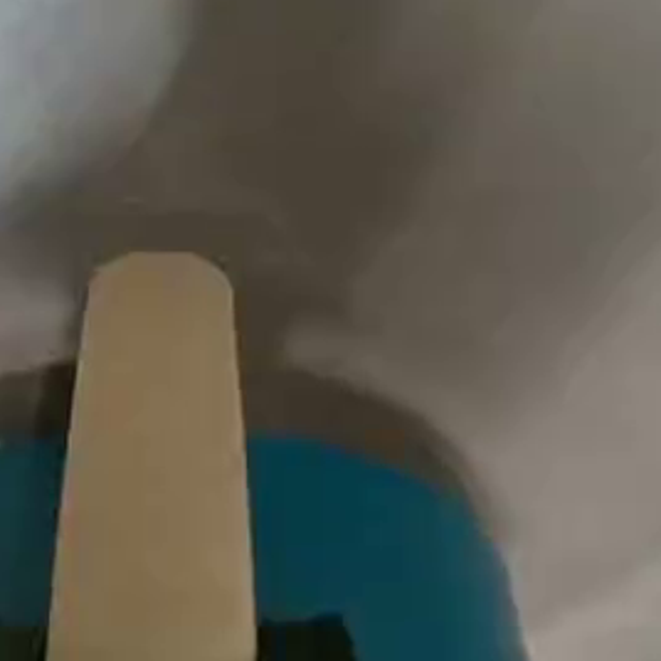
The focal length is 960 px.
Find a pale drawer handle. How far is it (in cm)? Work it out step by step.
Pixel: (154, 548)
Opposite edges: (56, 556), (251, 558)
Size in pixels = sqrt((251 - 56)^2 + (558 - 556)^2) = 195 px
Real size: about 2.8 cm
Distance = focal length * real size / size in pixels = 960 * 2.8 / 195 = 13.8 cm
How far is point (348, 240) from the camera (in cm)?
22.9
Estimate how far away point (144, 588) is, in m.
0.13
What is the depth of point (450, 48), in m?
0.19
